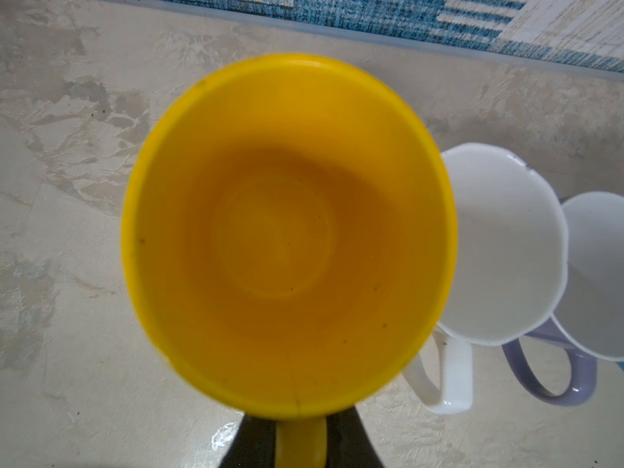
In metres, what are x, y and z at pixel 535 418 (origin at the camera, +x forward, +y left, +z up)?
(0.232, -0.186, -0.144)

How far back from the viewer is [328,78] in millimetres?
66

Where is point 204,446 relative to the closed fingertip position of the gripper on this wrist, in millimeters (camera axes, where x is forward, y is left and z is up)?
(104, 77, -102)

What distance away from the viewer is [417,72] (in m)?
0.255

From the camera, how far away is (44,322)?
194 mm

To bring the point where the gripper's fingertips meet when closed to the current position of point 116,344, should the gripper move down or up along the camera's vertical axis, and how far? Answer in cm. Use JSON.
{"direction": "down", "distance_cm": 3.2}

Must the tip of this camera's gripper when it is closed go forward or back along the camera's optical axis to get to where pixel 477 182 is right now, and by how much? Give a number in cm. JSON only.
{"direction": "forward", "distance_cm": 4.8}

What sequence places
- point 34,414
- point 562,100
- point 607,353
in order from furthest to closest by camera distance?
point 562,100, point 34,414, point 607,353

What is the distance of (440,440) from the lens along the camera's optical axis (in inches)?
8.69

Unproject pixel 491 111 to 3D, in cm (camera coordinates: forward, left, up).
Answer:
(25.8, -17.0, 11.0)

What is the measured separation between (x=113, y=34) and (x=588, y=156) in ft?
1.489

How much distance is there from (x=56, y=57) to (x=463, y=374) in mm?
368

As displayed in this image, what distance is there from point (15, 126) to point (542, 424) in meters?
0.499

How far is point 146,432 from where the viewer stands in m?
0.195

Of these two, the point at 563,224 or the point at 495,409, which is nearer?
the point at 563,224

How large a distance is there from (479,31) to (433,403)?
322mm

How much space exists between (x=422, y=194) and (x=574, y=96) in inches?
12.68

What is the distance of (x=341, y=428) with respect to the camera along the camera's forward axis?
0.063 metres

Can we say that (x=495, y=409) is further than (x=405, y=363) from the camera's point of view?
Yes

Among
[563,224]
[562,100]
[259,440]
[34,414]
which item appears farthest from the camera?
[562,100]

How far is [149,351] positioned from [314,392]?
19.4 centimetres

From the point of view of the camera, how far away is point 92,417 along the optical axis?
7.55 inches

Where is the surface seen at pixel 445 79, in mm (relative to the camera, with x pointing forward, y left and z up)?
(257, -127, 139)

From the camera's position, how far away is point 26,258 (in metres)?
0.197

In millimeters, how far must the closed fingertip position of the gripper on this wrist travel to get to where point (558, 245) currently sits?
132

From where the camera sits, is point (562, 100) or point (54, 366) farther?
point (562, 100)

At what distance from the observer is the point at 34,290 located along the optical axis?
196mm
